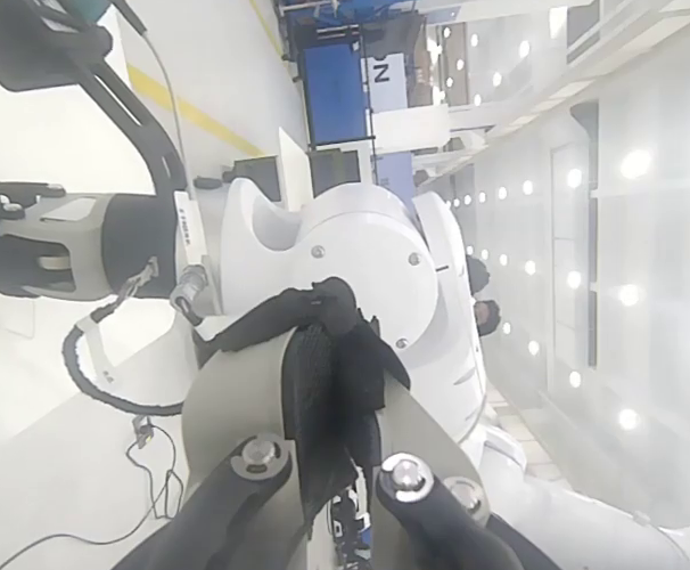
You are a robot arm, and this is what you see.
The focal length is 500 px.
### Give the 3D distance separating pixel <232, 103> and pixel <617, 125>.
4.46m

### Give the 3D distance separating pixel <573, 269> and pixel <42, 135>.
6.83m

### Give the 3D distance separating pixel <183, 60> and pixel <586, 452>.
5.82m

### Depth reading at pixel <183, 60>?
2.88m

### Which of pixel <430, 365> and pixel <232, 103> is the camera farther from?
pixel <232, 103>

